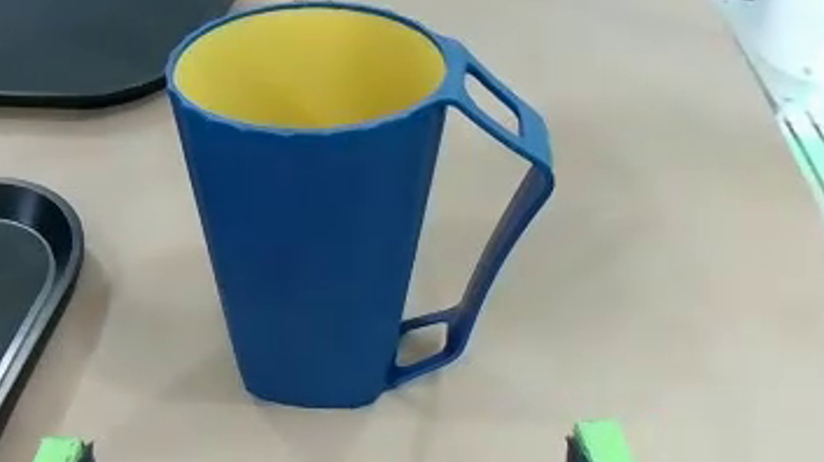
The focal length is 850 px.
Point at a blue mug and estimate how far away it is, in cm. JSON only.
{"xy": [309, 103], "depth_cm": 27.6}
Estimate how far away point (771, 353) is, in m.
0.295
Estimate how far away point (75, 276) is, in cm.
31.9
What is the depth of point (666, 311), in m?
0.316
